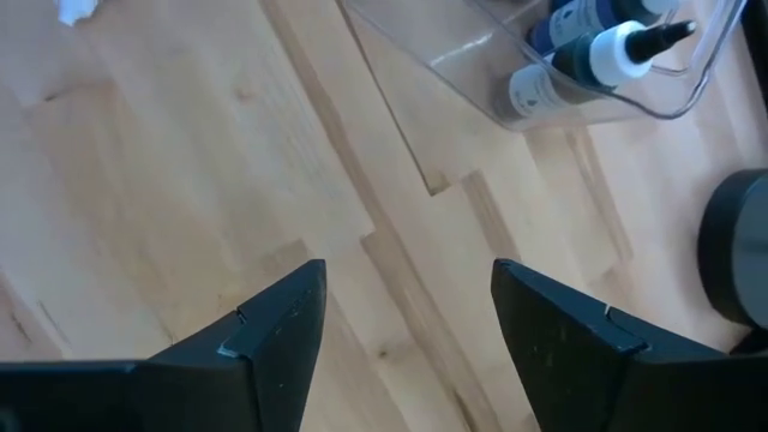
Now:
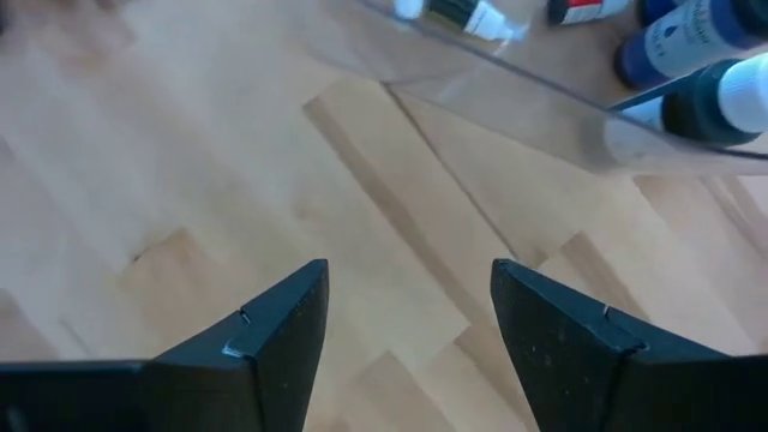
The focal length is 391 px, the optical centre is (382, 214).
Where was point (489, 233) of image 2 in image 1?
[405, 153]
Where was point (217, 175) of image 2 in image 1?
[159, 38]
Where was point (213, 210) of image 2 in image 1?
[148, 70]
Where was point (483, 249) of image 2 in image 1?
[397, 165]
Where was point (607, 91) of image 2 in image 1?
[517, 60]
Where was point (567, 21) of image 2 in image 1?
out of view
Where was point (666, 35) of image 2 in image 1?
[565, 17]
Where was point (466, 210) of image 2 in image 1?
[389, 129]
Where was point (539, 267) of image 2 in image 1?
[443, 193]
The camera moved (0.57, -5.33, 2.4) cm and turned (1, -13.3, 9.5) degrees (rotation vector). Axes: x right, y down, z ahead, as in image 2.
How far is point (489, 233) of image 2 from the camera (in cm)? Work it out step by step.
Same point in image 1: (405, 153)
Lens distortion: small
Corrected for the turn = (405, 153) rotated by (-1, 13.3, -9.5) degrees = (488, 147)
Disparity in y = 147 − 233 = -86 px
Pixels from centre = 147 − 214 = -67 px
Depth = (focal length × move down − pixels from centre × move ahead) / disparity = (391 × (-5.33) − (-67) × 2.4) / (-86) = (-2084.03 − (-160.8)) / (-86) = -1923.23 / (-86) = 22.4 cm
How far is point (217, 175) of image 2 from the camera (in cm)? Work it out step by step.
Same point in image 1: (159, 38)
Lens distortion: small
Corrected for the turn = (159, 38) rotated by (-1, 13.3, -9.5) degrees = (246, 91)
Disparity in y = 91 − 175 = -84 px
Pixels from centre = 91 − 214 = -123 px
Depth = (focal length × move down − pixels from centre × move ahead) / disparity = (391 × (-5.33) − (-123) × 2.4) / (-84) = (-2084.03 − (-295.2)) / (-84) = -1788.83 / (-84) = 21.3 cm
